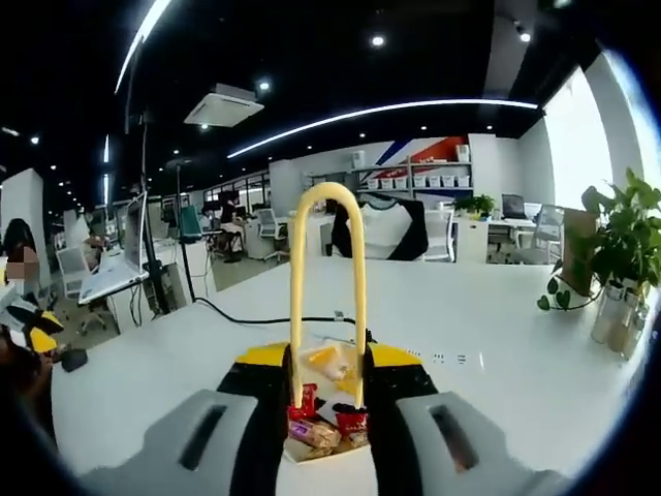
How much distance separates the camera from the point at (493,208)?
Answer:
Depth: 2.191 metres.
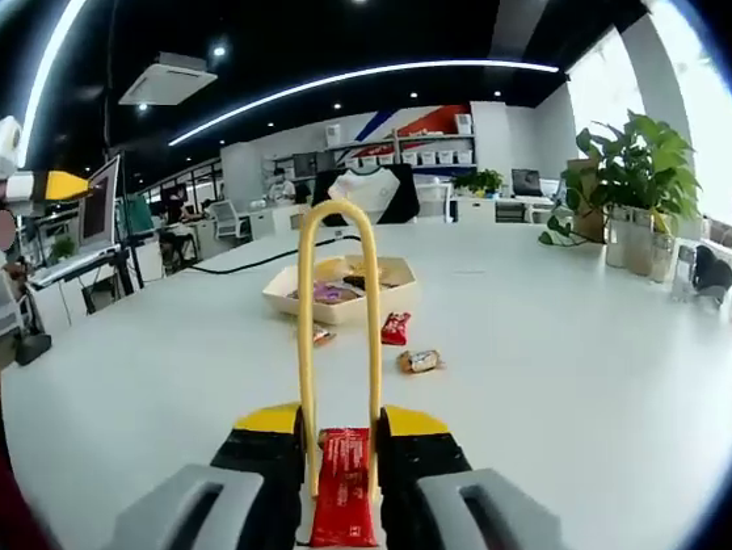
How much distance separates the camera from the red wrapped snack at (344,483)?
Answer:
Depth: 0.088 metres.
